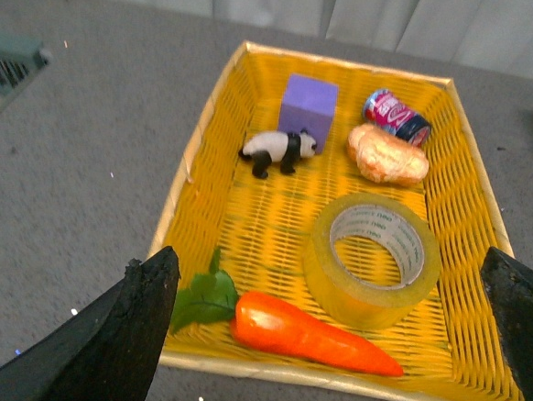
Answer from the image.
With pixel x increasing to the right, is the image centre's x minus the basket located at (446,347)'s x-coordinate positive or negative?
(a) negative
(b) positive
a
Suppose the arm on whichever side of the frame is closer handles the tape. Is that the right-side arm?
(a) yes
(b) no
a
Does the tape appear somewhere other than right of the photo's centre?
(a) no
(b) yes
a
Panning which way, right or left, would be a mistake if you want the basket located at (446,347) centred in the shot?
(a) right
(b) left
b
